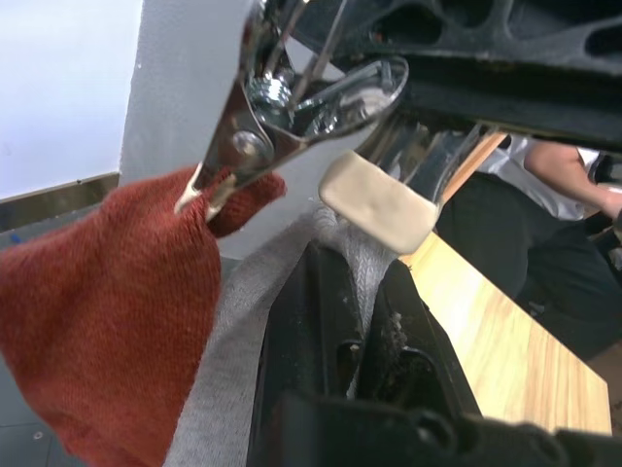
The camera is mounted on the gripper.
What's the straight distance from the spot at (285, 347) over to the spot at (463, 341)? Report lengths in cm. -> 36 cm.
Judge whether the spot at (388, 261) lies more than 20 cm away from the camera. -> No.
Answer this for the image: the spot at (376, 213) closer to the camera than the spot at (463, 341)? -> Yes.
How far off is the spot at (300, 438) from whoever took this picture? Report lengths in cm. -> 5 cm.
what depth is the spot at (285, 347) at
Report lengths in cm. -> 6 cm.
